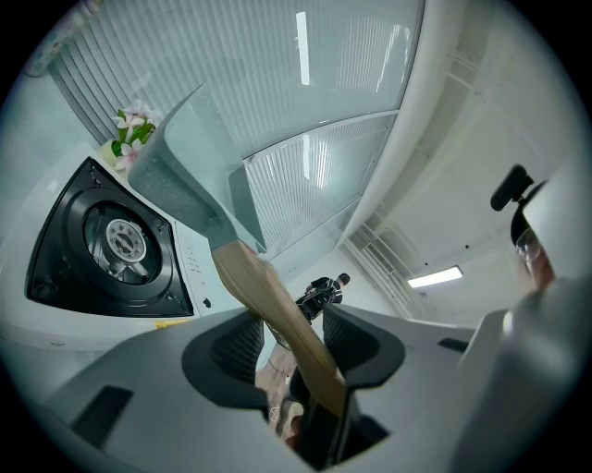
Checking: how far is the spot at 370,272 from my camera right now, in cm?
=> Roughly 324.6 cm.
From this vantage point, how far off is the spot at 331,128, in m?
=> That's 0.597 m.
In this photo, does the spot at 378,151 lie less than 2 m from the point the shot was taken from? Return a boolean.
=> true
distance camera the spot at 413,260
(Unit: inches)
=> 106.3 in, roughly.
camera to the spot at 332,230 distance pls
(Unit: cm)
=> I'd say 213.7 cm.
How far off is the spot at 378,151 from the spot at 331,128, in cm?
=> Around 84.4 cm.
